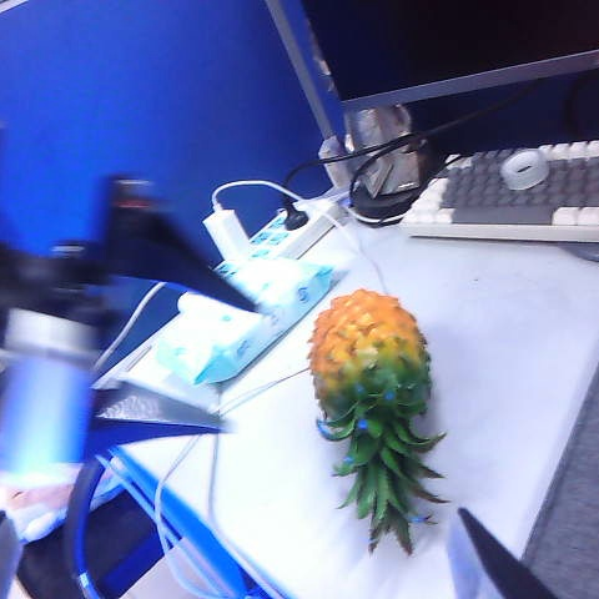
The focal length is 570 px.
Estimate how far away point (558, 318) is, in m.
0.51
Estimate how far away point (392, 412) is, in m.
0.41
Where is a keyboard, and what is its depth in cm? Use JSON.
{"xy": [579, 205], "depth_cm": 56.1}
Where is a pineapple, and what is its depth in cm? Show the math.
Position in the image: (368, 356)
Edges: (354, 292), (402, 547)
Size in pixels = sqrt((402 - 354)^2 + (547 - 292)^2) = 259 px
Actual size ≈ 21.0 cm
Depth = focal length * actual size / size in pixels = 570 * 21.0 / 259 = 46.2 cm
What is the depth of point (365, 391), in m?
0.43
